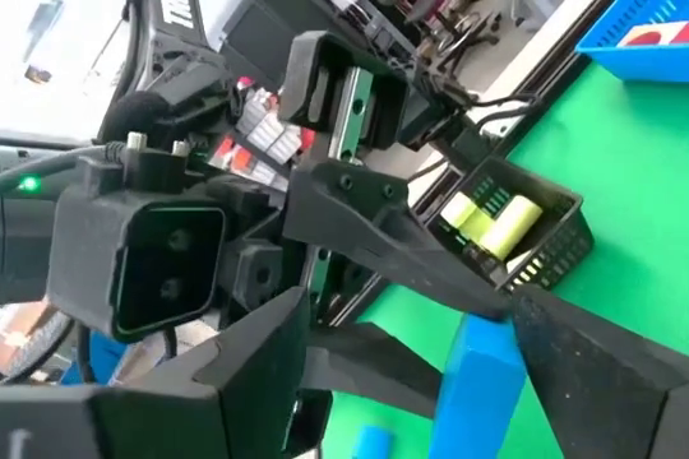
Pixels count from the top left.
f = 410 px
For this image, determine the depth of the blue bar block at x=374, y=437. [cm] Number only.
37.5
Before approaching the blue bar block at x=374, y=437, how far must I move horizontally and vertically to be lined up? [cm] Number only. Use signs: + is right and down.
[-0.7, +25.3]
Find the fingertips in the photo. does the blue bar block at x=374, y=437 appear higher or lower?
lower
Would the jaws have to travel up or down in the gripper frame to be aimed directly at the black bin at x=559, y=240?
down
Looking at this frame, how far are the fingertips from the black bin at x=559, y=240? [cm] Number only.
23.2
